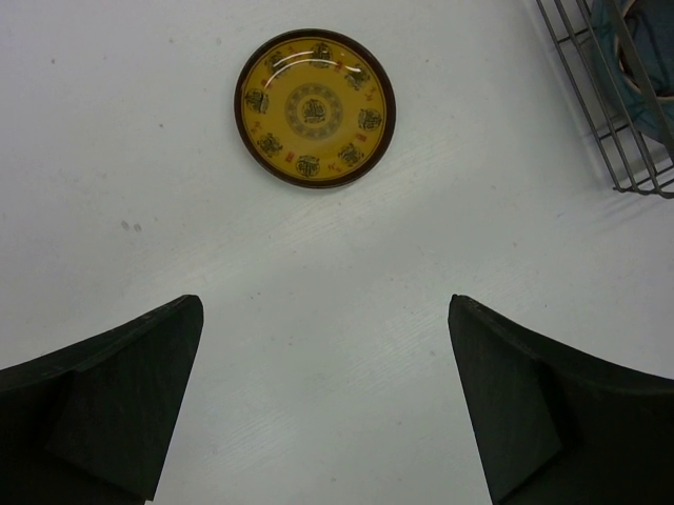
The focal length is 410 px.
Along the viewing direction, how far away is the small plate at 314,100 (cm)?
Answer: Looks like 39.3 centimeters.
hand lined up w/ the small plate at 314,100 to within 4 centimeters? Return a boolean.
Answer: false
